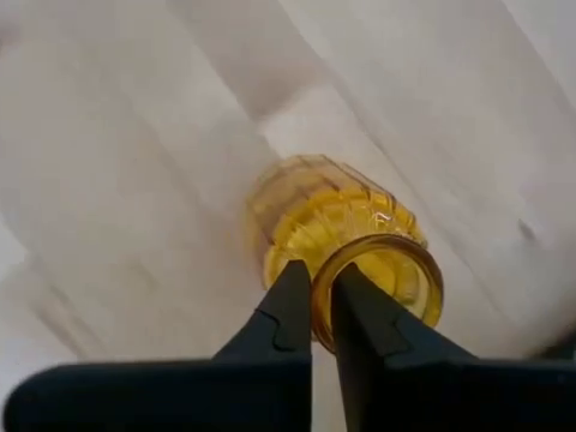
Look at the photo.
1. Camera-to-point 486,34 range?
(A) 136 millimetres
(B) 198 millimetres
(B)
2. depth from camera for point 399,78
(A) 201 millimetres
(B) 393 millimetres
(A)
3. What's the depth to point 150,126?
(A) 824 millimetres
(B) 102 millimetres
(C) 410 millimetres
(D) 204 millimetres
(D)
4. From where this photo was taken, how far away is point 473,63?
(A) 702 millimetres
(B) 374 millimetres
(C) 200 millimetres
(C)
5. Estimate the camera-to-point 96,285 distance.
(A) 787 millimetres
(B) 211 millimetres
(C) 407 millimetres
(B)
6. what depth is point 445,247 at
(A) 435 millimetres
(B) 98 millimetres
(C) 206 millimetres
(C)
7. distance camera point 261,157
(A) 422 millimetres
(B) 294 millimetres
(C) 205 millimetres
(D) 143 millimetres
(C)
